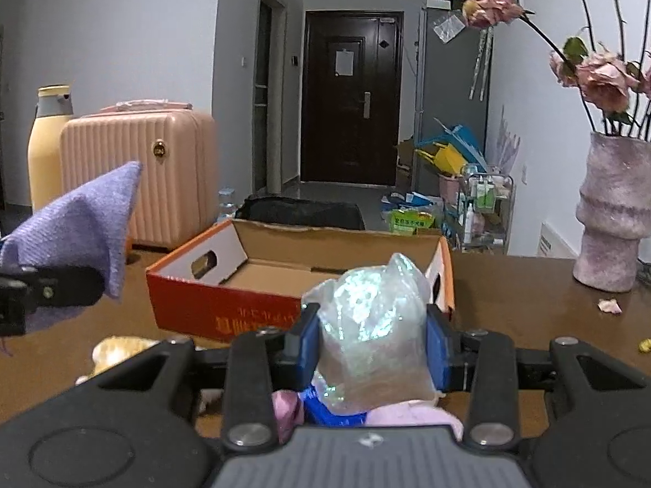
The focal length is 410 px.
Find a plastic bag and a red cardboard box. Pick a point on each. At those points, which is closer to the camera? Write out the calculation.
Plastic bag: at (372, 313), depth ≈ 12.9 cm
Red cardboard box: at (255, 295), depth ≈ 38.7 cm
Depths: 12.9 < 38.7
Closer to the camera: plastic bag
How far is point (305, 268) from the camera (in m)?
0.62
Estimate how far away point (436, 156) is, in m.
2.81
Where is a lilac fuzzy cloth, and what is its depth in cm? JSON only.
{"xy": [80, 230], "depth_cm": 16.2}
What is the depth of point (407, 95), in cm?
476.7
